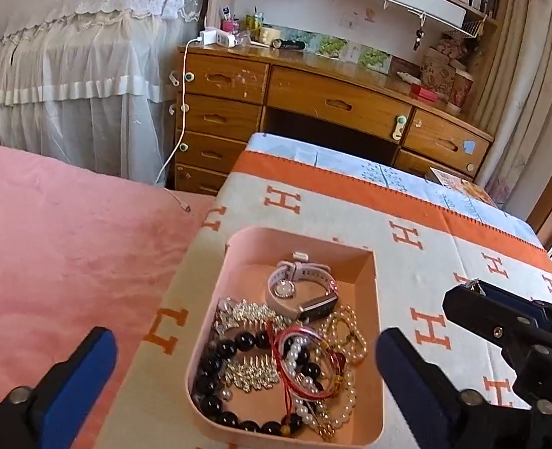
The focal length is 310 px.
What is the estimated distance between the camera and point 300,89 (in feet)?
3.181

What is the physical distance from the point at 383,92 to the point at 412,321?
2.797 feet

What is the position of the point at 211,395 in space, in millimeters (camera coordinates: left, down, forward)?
(42, 116, 184)

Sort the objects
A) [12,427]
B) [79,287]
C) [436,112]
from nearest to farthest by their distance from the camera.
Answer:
1. [12,427]
2. [79,287]
3. [436,112]

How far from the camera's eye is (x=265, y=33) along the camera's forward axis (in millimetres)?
1176

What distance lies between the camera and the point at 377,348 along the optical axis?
107 mm

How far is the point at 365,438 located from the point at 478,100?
1326mm

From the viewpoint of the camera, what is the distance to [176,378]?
0.198 meters

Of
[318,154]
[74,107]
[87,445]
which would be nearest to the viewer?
[87,445]

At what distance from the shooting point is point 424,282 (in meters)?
0.329

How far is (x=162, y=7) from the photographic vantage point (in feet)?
2.961

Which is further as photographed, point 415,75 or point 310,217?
point 415,75

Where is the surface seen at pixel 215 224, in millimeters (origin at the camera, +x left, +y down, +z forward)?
(66, 0, 335)

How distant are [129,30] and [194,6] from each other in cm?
31.3

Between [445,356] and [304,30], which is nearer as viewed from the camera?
[445,356]

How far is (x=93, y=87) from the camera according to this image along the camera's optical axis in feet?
3.109

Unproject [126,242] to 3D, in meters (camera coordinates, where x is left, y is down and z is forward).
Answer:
(0.240, 0.027, 0.456)

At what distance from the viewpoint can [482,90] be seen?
3.197 ft

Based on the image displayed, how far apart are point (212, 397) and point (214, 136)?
1067 millimetres

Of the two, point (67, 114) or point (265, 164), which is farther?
point (67, 114)

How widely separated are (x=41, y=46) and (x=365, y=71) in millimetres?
1406

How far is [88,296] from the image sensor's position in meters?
0.366

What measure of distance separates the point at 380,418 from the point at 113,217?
505 millimetres
